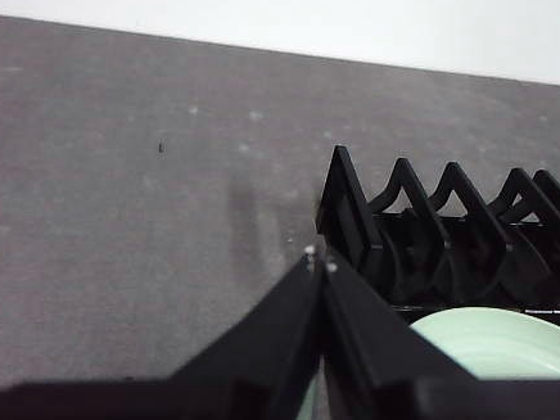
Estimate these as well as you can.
Q: How far to the side of the end effector does the green plate seen at (504, 342) lie?
A: right by 12.4 centimetres
Q: To have my jaws aim straight at the green plate seen at (504, 342), which way in my camera view: up or down?
A: down
